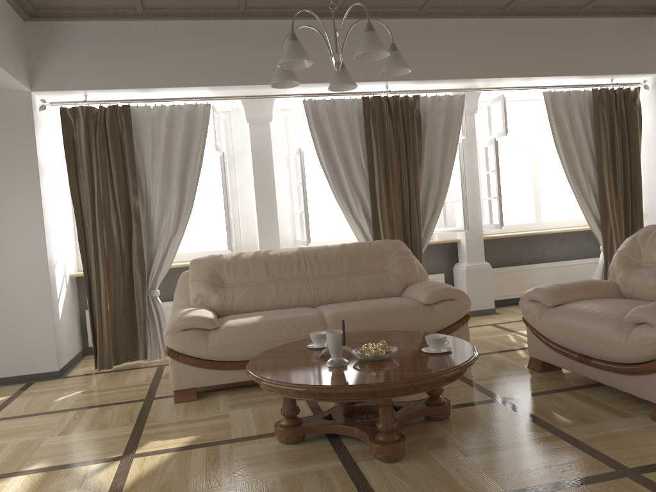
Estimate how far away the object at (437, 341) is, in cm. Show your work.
Opposite edges: (426, 340), (447, 341)
True size ≈ 10.6 cm
Size in the image = √((447 − 426)² + (341 − 340)²) = 21 px
Focal length ≈ 570 px
Depth = focal length × true size ÷ size in the image = 570 × 10.6 ÷ 21 = 287.7 cm
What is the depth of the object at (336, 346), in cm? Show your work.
Opposite edges: (336, 329), (337, 366)
True size ≈ 17.9 cm
Size in the image = √((337 − 336)² + (366 − 329)²) = 37 px
Depth = focal length × true size ÷ size in the image = 570 × 17.9 ÷ 37 = 275.8 cm
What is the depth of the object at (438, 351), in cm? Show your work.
Opposite edges: (421, 350), (452, 349)
True size ≈ 15.4 cm
Size in the image = √((452 − 421)² + (350 − 349)²) = 31 px
Depth = focal length × true size ÷ size in the image = 570 × 15.4 ÷ 31 = 283.2 cm
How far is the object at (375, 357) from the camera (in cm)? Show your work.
Opposite edges: (351, 353), (398, 350)
True size ≈ 22.8 cm
Size in the image = √((398 − 351)² + (353 − 350)²) = 47 px
Depth = focal length × true size ÷ size in the image = 570 × 22.8 ÷ 47 = 276.5 cm
